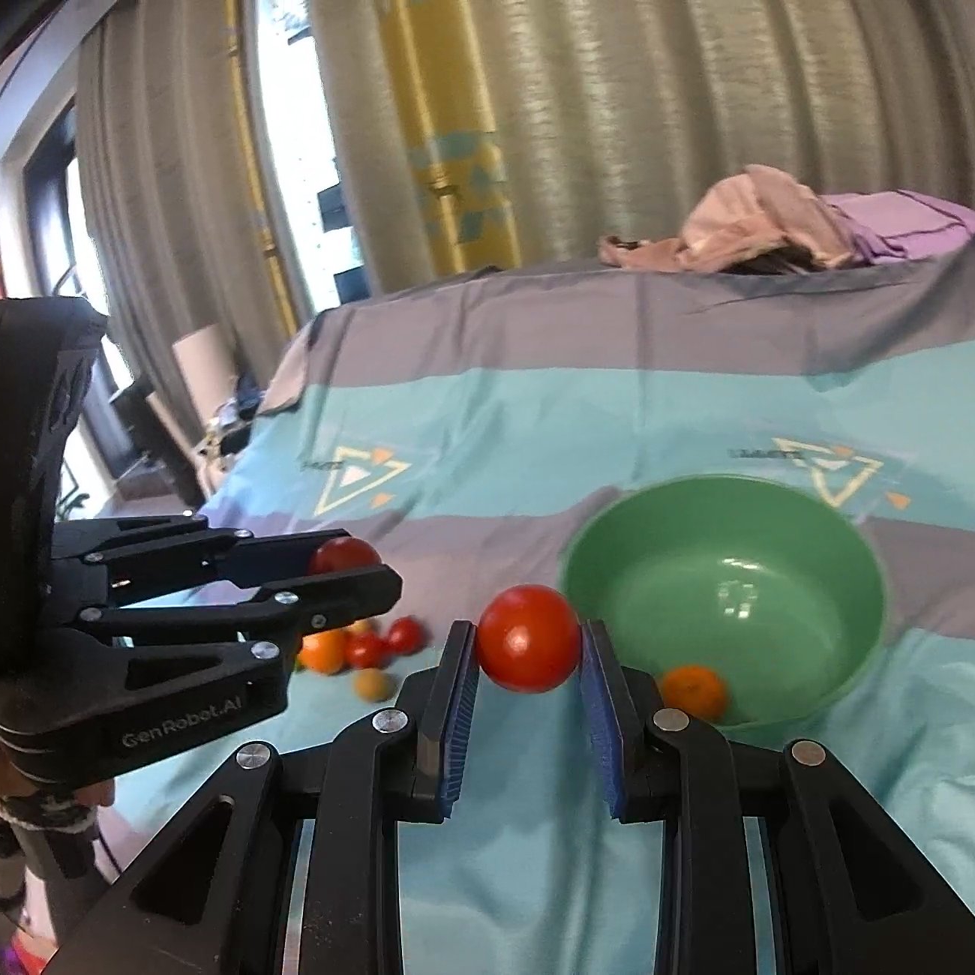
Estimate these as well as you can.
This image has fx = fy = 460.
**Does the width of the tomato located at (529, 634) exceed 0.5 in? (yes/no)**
Yes.

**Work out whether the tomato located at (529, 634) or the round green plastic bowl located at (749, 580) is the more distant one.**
My answer is the round green plastic bowl.

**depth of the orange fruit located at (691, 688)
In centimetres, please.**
23.7 cm from the camera.

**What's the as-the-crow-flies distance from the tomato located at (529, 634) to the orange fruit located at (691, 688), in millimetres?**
It's about 173 mm.

